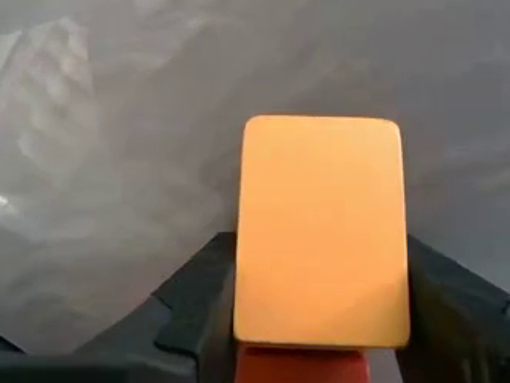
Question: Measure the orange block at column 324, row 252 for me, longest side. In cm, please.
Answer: It's about 4.0 cm long.

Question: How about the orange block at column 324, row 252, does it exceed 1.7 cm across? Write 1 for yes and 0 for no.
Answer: 1

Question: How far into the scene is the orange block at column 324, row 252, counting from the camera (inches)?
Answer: 3.4 in.

